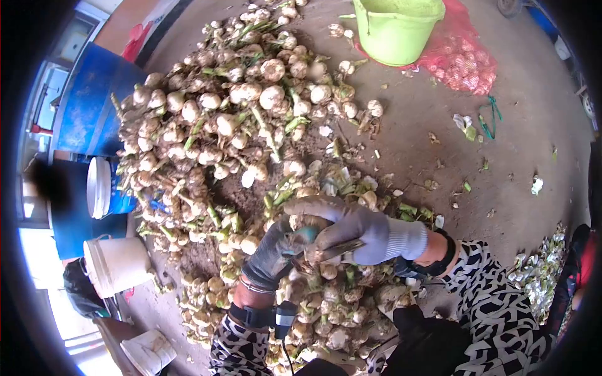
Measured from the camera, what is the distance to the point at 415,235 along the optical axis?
0.720 ft

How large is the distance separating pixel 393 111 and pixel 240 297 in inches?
23.41

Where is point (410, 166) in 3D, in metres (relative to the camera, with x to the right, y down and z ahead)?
(0.286, -0.054, 0.500)

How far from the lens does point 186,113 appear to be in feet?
1.199

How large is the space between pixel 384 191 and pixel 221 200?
20.24 inches

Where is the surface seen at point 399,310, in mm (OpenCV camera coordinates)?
(253, 355, 417)

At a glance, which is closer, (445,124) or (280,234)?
(280,234)

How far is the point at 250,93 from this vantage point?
37.3 cm

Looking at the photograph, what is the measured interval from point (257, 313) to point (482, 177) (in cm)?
72.2

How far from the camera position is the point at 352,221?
0.738 ft

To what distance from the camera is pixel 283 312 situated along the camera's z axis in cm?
25.8

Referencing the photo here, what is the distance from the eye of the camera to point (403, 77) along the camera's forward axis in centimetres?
50.6

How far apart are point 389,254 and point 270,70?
1.455 ft

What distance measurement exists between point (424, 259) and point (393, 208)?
0.905 ft

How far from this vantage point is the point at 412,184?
497 millimetres

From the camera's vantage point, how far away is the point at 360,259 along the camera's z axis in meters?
0.222

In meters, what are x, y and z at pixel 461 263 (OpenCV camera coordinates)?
(0.232, 0.121, 0.211)

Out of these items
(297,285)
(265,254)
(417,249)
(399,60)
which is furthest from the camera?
(399,60)

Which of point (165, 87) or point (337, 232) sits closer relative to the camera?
point (337, 232)

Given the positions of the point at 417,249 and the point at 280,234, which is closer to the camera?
the point at 417,249

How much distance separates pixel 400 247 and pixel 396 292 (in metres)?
0.331

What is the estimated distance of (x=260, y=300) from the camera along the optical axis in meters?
0.260

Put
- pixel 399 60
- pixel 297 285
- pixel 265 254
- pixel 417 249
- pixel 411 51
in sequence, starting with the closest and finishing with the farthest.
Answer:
pixel 417 249 < pixel 265 254 < pixel 297 285 < pixel 411 51 < pixel 399 60
